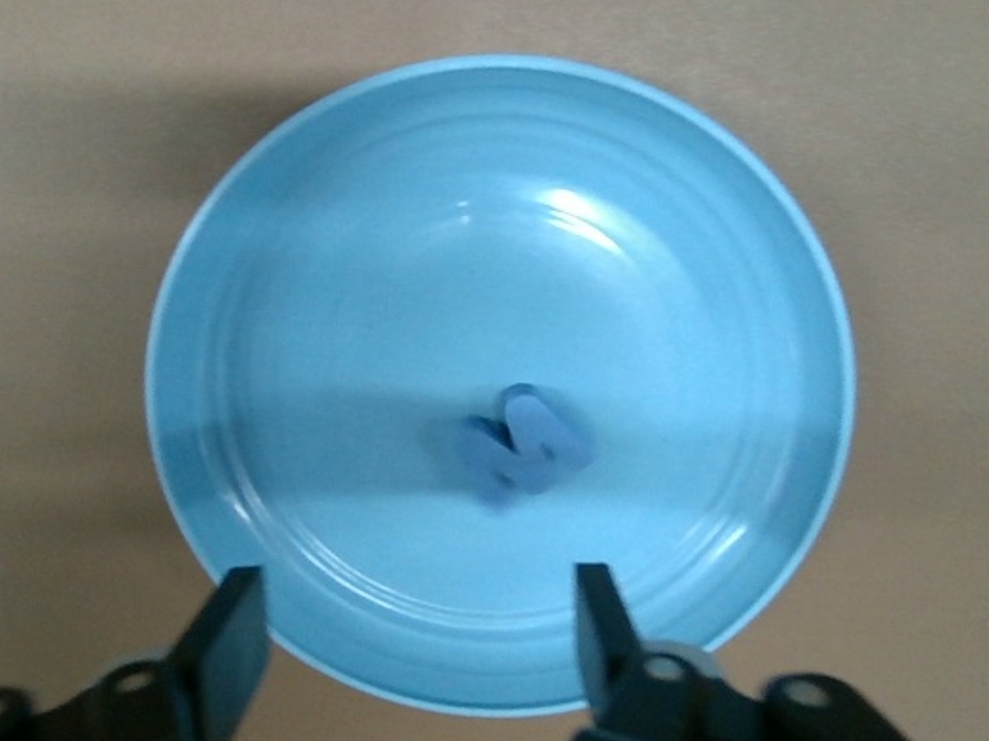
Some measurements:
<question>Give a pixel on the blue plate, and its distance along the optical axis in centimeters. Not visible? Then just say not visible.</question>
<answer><332, 188>, 20 centimeters</answer>
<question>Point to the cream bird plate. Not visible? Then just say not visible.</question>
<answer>not visible</answer>
